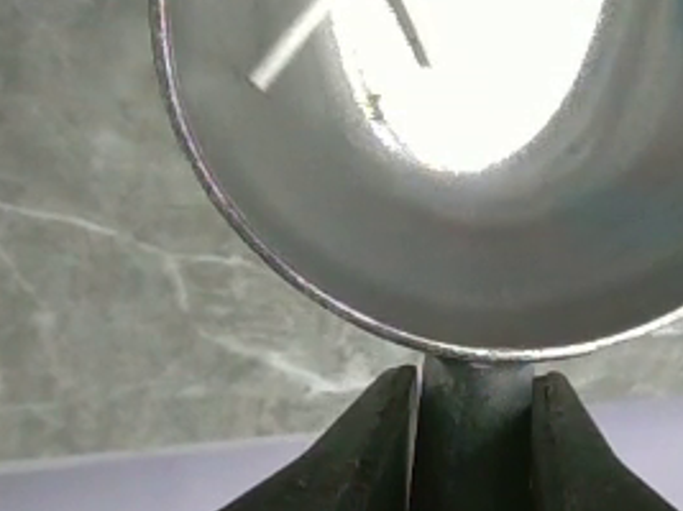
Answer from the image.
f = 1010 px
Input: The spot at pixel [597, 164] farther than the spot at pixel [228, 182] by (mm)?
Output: 20 mm
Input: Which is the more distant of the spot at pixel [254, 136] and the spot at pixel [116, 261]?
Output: the spot at pixel [116, 261]
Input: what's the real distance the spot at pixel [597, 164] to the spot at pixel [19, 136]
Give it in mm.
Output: 212 mm
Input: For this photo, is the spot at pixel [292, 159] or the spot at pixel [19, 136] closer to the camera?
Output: the spot at pixel [292, 159]
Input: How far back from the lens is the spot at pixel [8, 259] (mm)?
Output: 329 mm
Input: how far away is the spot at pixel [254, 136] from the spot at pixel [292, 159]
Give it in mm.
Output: 5 mm
